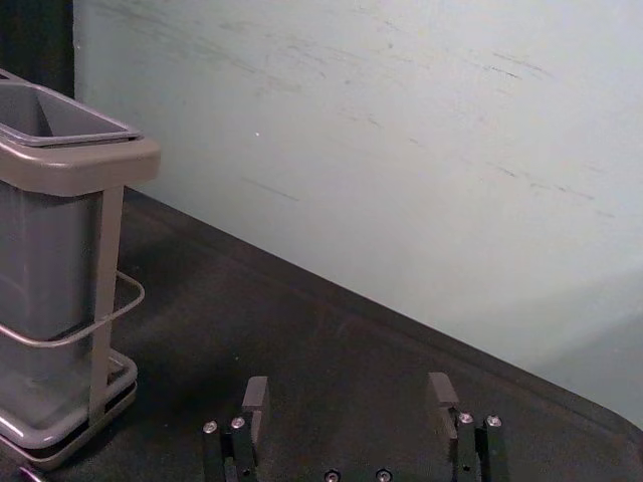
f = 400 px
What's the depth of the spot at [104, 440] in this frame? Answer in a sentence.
The depth of the spot at [104, 440] is 22 centimetres.
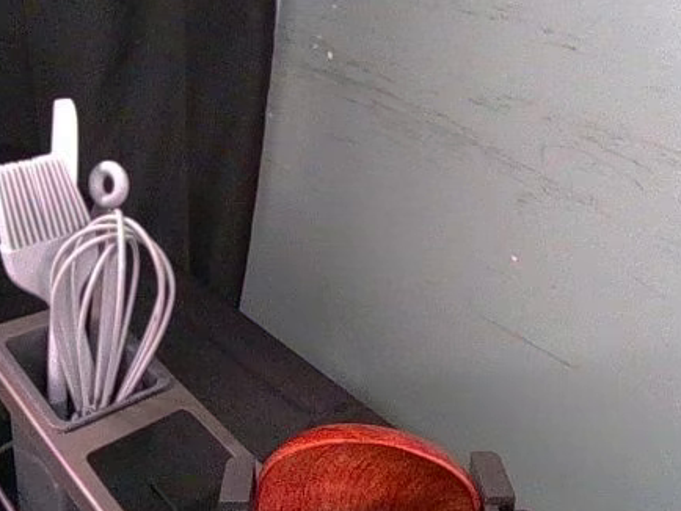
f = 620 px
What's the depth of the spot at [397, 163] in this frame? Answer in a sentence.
The depth of the spot at [397, 163] is 79 centimetres.
